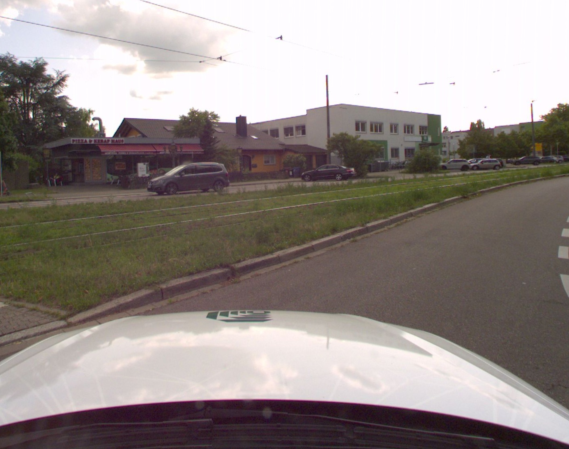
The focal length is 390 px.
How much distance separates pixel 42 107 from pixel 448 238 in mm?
56433

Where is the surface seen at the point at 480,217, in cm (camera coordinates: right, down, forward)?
(470, -25, 1038)

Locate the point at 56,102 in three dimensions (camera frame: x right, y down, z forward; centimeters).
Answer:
(-3317, -1717, 5113)

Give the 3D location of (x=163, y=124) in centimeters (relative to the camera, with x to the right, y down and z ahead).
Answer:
(-1467, -1176, 4441)

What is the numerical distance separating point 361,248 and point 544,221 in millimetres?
5447

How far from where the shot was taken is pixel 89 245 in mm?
7294

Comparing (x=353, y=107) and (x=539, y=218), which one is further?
(x=353, y=107)

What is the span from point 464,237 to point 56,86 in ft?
194

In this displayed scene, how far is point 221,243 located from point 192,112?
32991 mm

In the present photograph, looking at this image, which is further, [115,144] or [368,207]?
[115,144]

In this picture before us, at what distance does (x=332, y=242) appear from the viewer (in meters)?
7.28

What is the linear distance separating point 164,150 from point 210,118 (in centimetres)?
739

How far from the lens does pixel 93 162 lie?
1245 inches

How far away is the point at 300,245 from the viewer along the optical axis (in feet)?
22.0

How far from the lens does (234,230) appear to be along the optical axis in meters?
7.70

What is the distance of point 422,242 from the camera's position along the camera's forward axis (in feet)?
24.7

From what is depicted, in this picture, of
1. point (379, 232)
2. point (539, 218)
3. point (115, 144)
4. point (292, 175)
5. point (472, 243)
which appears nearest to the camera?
point (472, 243)

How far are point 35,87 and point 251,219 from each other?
5381 cm

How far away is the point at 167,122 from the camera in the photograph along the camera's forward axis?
46.2 metres

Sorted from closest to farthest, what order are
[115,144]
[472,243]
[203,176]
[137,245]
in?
[137,245] → [472,243] → [203,176] → [115,144]

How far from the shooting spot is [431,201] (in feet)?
41.2

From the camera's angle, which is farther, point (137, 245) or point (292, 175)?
point (292, 175)

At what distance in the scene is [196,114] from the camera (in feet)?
122
